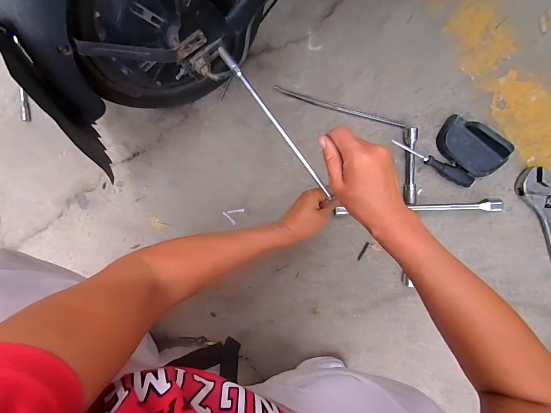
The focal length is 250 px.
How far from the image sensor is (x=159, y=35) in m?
0.380

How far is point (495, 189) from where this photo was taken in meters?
0.576

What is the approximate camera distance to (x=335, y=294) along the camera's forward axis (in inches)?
23.39

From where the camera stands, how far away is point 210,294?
1.933 ft

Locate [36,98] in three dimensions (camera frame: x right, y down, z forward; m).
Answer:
(-0.291, -0.132, 0.307)

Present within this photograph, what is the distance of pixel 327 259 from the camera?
59.1 centimetres

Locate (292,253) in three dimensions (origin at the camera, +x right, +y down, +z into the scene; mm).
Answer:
(38, 110, 582)

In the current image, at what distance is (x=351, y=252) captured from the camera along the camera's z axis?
58.2 centimetres

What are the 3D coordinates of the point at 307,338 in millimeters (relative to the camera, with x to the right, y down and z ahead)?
(77, 314, 595)

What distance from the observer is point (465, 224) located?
22.59 inches

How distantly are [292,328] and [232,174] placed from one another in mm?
390

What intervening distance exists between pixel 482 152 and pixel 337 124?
309 millimetres

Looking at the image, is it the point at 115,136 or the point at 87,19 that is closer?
the point at 87,19

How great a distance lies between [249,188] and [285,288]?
0.247 metres

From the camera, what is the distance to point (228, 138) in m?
0.573

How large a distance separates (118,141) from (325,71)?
49.8cm

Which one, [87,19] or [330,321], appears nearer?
[87,19]

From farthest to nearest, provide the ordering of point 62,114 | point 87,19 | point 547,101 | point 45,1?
point 547,101 > point 62,114 > point 87,19 > point 45,1

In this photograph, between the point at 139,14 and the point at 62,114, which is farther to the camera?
the point at 62,114

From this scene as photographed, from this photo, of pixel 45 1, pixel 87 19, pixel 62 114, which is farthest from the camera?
pixel 62 114

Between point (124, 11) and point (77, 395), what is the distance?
1.384ft

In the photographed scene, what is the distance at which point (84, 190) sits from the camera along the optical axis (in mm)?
575

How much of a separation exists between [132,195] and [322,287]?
49.2cm
